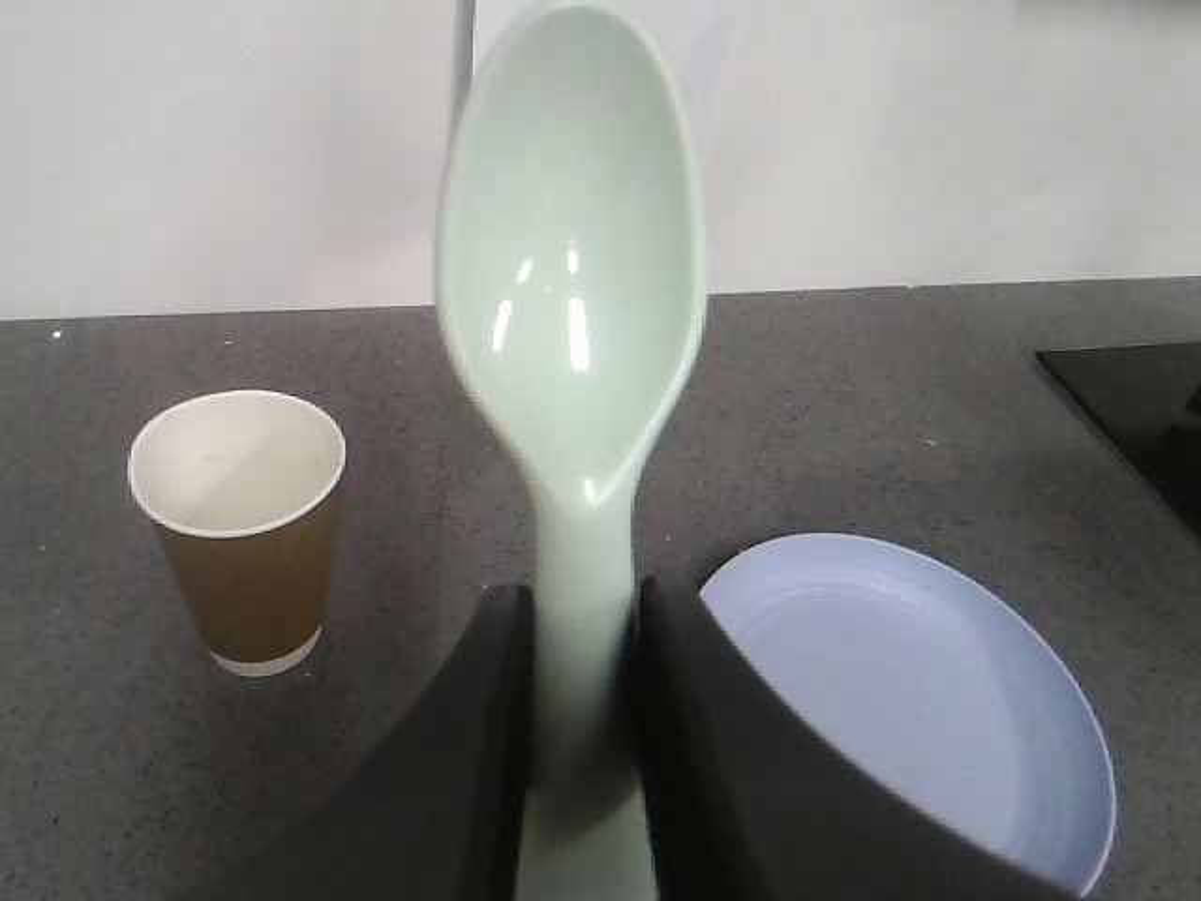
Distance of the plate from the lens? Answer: 20.7 inches.
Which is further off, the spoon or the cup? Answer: The cup.
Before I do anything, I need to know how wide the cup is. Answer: 3.0 inches.
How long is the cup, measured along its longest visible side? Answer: 5.2 inches.
